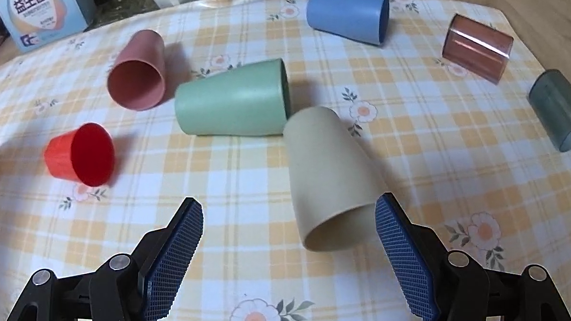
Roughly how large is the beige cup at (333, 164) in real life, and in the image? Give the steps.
Real size ≈ 11.9 cm
Opposite edges: (321, 107), (350, 246)
Size in the image = √((350 − 321)² + (246 − 107)²) = 142 px
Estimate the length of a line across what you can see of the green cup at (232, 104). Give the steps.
Real size ≈ 6.0 cm
Opposite edges: (228, 70), (236, 135)
Size in the image = √((236 − 228)² + (135 − 70)²) = 65 px
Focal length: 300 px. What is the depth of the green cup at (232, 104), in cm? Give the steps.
Distance from the camera = focal length × real size ÷ size in the image = 300 × 6.0 ÷ 65 = 27.7 cm
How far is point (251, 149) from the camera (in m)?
0.290
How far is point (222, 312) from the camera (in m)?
0.195
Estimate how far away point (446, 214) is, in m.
0.232
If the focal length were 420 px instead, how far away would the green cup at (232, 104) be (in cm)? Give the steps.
Distance from the camera = focal length × real size ÷ size in the image = 420 × 6.0 ÷ 65 = 38.8 cm
